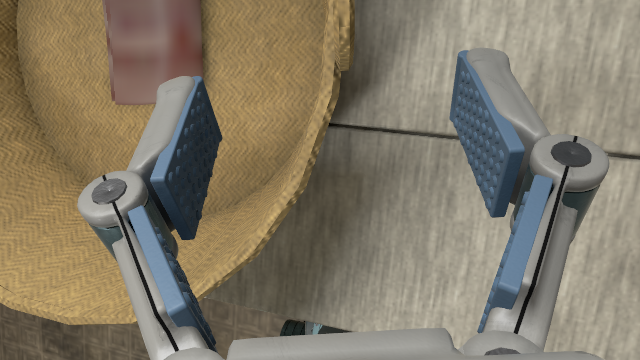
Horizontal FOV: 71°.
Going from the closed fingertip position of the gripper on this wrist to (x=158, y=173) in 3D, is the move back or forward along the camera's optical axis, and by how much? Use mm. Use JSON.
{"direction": "back", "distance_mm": 30}

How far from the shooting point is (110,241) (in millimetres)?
102

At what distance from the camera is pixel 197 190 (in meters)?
0.123

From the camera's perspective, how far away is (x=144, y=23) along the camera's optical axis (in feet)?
1.404

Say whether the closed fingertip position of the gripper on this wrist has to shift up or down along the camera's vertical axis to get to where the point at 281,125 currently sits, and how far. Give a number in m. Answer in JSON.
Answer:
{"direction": "up", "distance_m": 0.029}

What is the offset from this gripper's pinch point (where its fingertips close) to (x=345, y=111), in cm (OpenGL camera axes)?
(1.9, 4.1, -26.4)

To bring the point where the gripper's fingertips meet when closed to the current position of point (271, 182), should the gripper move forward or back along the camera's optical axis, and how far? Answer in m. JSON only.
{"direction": "forward", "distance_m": 0.263}

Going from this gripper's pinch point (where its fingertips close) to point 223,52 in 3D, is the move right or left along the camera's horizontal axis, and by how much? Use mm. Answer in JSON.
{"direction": "left", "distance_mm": 93}

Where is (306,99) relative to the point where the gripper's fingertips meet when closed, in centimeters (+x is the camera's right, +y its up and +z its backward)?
(-1.6, 5.1, -26.5)

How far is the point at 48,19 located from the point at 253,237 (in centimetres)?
36.4

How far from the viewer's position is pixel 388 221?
405 millimetres

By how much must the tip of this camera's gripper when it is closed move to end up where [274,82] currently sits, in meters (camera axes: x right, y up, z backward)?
(-0.045, 0.068, -0.271)

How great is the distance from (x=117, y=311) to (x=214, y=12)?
10.61 inches

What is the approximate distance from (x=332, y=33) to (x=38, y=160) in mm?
386

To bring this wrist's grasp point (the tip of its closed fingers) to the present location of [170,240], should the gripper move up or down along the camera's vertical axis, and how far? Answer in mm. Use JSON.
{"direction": "down", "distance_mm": 36}

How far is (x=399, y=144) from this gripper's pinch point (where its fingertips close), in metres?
0.264

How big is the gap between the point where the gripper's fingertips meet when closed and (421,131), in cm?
26.4

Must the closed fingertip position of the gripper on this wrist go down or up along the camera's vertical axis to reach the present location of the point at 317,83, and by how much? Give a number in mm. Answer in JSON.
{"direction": "up", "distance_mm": 65}

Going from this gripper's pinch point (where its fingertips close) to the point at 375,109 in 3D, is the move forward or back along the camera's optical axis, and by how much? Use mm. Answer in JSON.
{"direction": "forward", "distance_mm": 256}

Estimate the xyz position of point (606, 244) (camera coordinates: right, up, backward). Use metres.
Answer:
(0.229, -0.052, -0.357)
